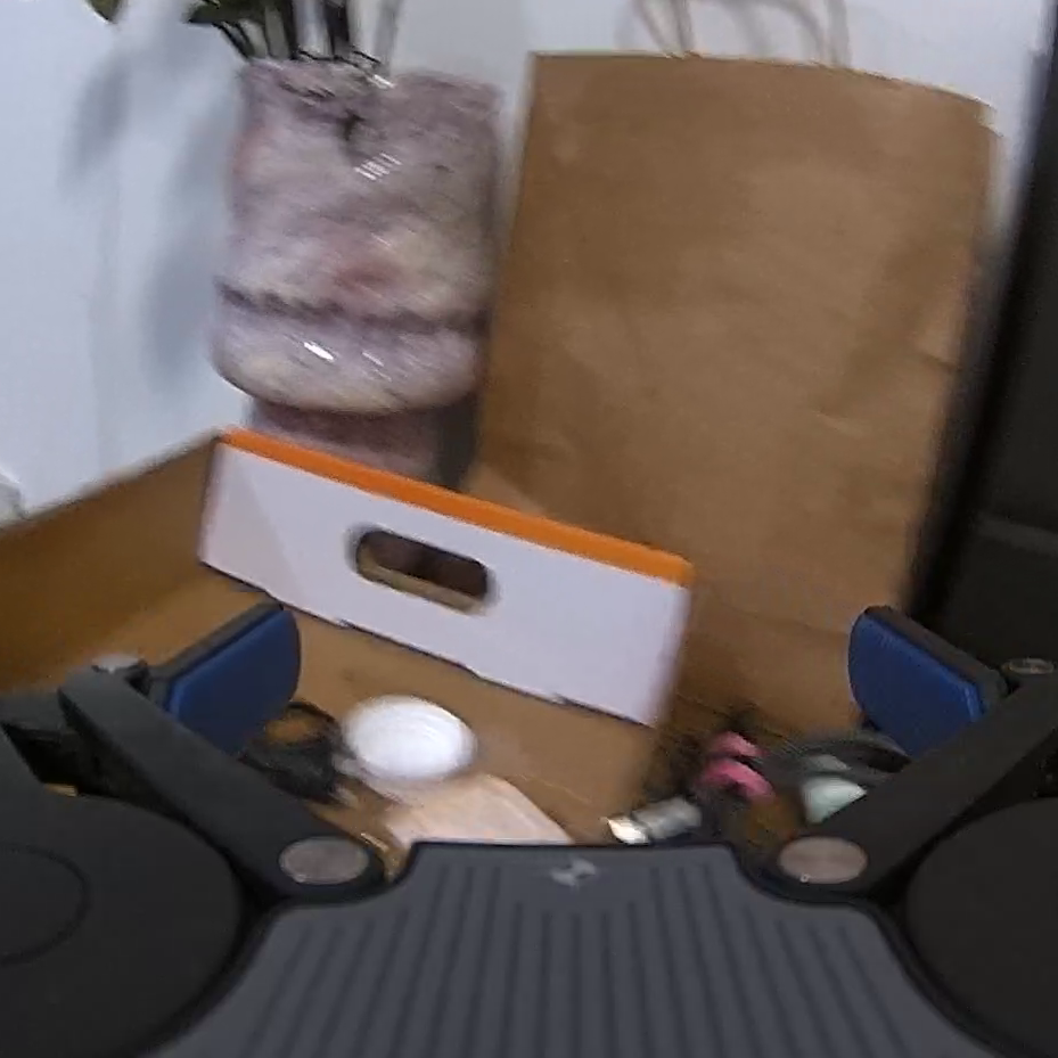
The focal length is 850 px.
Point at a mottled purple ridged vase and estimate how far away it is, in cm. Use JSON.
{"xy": [357, 276], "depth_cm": 34.3}
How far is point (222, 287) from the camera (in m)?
0.364
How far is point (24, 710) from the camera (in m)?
0.076
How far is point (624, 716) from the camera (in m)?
0.332
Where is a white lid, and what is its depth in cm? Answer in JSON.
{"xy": [407, 744], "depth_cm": 27.4}
